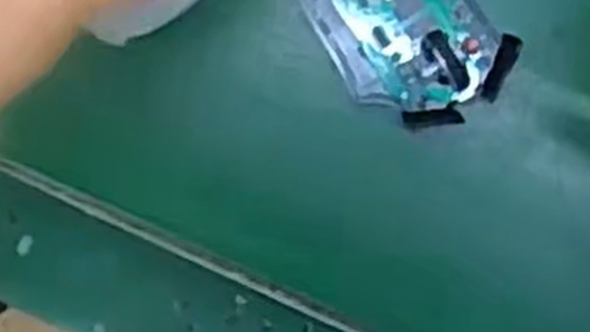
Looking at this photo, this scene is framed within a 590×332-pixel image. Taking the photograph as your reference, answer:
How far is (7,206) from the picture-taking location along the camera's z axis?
0.460 metres

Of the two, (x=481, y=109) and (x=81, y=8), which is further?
(x=481, y=109)

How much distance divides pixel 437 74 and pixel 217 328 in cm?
14.1

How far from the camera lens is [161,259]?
1.523ft

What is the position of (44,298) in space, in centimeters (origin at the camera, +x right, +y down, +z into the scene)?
(-10.6, 5.6, 47.0)

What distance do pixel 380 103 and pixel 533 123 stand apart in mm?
65

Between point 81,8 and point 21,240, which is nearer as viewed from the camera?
point 81,8

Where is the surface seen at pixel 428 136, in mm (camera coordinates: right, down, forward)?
(57, -13, 457)

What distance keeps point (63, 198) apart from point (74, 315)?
51 mm

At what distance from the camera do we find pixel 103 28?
407 mm

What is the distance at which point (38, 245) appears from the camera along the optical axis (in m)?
0.466

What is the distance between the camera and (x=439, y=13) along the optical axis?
17.36 inches

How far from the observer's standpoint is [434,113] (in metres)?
0.451

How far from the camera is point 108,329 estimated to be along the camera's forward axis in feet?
1.537

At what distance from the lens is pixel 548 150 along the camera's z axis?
0.448 meters

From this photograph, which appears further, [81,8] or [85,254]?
[85,254]

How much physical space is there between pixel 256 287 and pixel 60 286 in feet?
0.275

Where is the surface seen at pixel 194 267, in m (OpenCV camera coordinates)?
(-0.042, 0.043, 0.463)

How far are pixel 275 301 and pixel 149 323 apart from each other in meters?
0.054

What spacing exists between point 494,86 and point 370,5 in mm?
61

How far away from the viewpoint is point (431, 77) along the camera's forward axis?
0.438m
